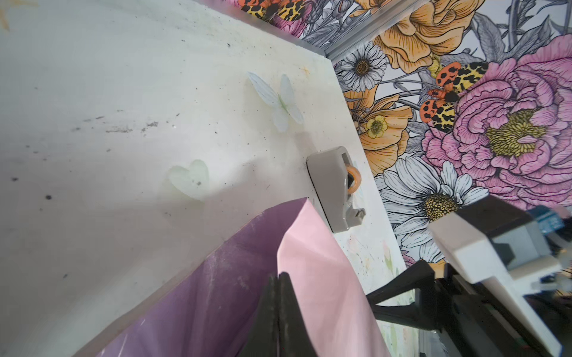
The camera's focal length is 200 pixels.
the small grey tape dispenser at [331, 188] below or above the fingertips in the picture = above
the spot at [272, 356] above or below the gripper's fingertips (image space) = below
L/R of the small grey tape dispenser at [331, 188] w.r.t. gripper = right
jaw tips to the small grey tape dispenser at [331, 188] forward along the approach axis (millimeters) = 191
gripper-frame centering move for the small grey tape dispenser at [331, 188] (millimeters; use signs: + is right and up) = 81, -65
